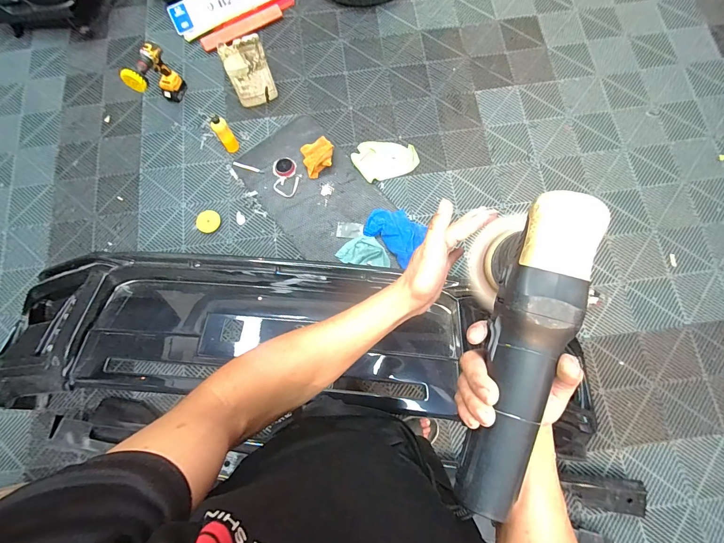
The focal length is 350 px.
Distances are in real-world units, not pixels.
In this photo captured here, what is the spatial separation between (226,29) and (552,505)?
202.5 centimetres

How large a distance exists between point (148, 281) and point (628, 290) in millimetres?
1715

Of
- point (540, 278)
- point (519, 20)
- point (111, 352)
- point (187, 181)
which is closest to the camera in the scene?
point (540, 278)

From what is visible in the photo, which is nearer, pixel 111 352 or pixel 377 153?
pixel 111 352

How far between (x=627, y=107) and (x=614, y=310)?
36.79 inches

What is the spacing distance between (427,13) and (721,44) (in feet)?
4.589

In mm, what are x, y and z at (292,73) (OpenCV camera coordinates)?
(-327, -932, 1627)

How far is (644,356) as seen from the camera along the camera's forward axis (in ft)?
4.263

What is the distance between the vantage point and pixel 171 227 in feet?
4.895

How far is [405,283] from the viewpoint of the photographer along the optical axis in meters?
0.382

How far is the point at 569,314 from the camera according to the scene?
0.281 m

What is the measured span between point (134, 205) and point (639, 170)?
7.142 ft

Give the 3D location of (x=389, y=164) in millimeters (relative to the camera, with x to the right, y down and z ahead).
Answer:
(122, -465, 1502)

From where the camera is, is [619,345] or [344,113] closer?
[619,345]

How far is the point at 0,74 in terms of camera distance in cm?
169.8

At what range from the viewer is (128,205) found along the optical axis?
152.8 cm

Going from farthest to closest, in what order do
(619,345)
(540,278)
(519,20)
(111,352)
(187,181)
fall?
(519,20), (187,181), (619,345), (111,352), (540,278)

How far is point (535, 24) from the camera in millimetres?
1666

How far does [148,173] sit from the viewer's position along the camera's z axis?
1.553 m

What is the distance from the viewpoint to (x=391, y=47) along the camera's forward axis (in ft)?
5.389

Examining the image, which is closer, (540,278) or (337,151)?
(540,278)

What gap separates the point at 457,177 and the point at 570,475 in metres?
1.188

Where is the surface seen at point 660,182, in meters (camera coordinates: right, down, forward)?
(1.265, -0.376, 1.463)
